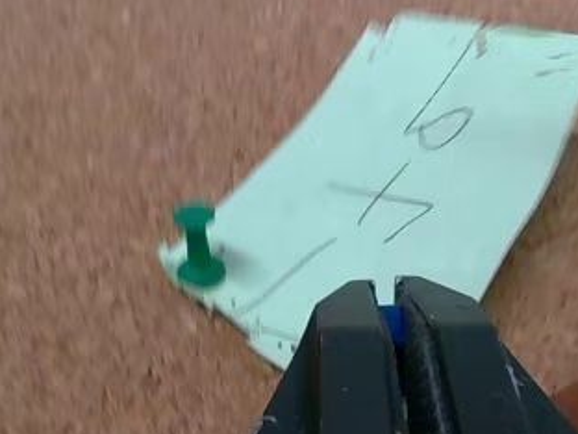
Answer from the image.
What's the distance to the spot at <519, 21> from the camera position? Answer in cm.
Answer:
From the viewpoint of this photo, the spot at <519, 21> is 16.9 cm away.
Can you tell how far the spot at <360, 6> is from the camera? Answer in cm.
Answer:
The distance between the lens and the spot at <360, 6> is 17.5 cm.
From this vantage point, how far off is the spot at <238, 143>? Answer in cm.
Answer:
The spot at <238, 143> sits 14.4 cm from the camera.
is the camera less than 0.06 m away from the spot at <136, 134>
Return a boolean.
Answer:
false
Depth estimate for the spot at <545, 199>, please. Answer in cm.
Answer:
The estimated depth of the spot at <545, 199> from the camera is 13.1 cm.
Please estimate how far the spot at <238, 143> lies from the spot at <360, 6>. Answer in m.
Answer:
The spot at <238, 143> and the spot at <360, 6> sit about 0.055 m from each other.
